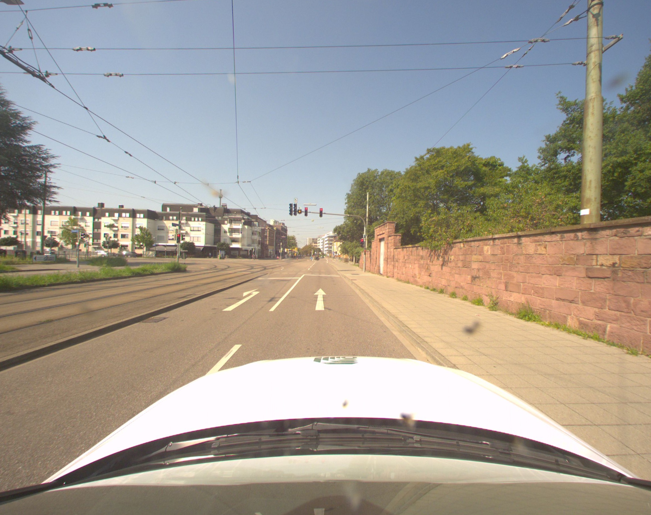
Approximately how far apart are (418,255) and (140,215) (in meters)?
80.3

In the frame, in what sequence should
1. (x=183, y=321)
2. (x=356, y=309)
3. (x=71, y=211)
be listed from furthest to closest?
(x=71, y=211), (x=356, y=309), (x=183, y=321)

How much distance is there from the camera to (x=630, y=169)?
15350mm

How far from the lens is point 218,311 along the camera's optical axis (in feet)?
24.3

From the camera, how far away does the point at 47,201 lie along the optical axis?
3208 cm

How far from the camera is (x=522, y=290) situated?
5963mm

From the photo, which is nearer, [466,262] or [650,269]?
[650,269]

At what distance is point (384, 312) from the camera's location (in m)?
6.69

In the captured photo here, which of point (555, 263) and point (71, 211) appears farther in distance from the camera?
point (71, 211)

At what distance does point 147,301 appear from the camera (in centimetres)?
845

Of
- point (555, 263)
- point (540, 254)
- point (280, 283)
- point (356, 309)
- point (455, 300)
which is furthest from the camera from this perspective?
point (280, 283)

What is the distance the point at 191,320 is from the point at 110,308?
2.81 m

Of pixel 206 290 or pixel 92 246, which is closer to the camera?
pixel 206 290

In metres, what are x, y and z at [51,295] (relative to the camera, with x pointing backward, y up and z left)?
(-9.25, -1.26, 9.29)

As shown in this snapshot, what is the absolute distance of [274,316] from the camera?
6773 mm

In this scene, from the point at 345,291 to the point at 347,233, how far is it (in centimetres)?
2530

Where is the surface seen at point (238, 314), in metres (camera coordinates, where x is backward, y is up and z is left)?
(-7.12, -1.49, 2.31)

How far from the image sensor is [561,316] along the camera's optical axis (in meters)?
4.92

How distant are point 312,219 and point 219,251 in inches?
1240

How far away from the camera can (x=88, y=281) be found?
13.1 meters

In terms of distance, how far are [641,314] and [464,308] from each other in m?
3.40

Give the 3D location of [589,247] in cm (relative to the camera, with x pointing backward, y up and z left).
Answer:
(-443, 17, -453)

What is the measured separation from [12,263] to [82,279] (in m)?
17.6
